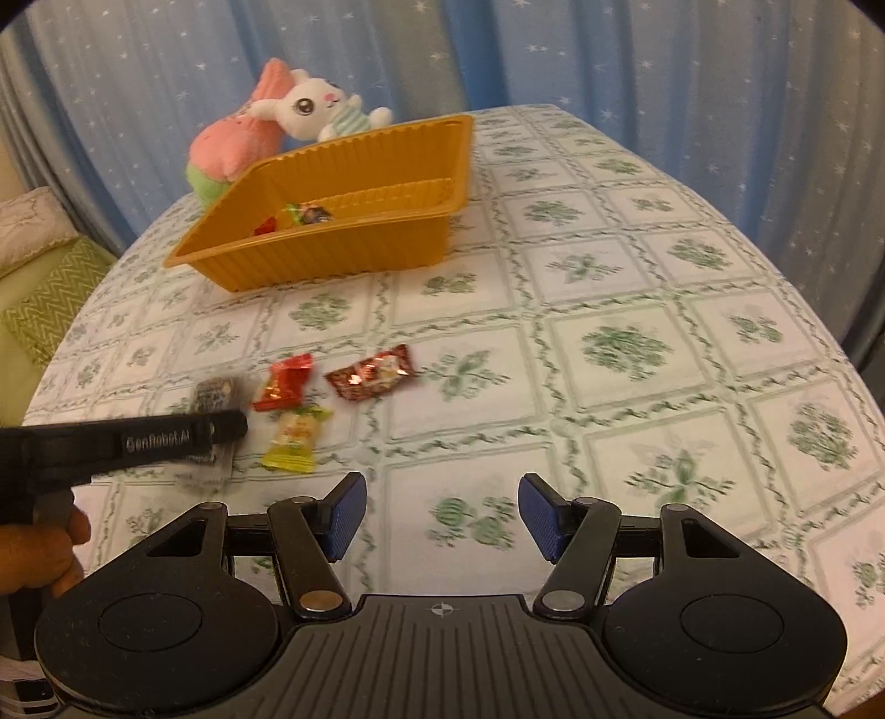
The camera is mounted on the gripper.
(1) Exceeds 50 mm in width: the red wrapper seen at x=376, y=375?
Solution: No
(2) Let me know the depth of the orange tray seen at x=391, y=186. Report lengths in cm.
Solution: Around 41.9 cm.
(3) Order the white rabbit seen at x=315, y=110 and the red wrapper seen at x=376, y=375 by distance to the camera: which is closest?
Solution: The red wrapper is closer.
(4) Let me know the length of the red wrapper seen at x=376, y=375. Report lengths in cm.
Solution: Approximately 4.7 cm.
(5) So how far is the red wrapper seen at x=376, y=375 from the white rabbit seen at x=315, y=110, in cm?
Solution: Approximately 45.3 cm.
